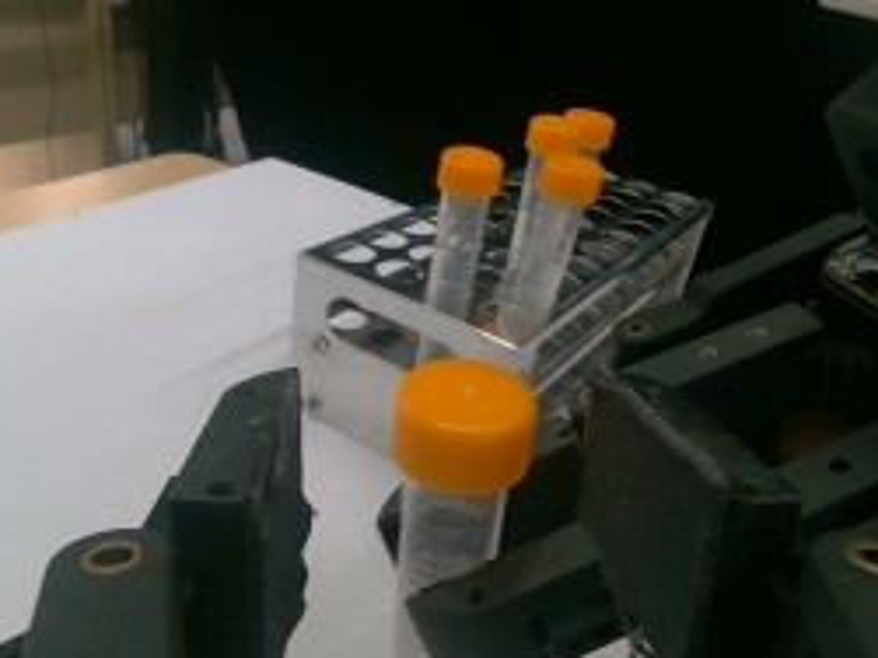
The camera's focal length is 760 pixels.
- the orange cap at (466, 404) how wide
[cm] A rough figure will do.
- Approximately 2 cm
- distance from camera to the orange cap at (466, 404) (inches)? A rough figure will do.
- Approximately 4 in
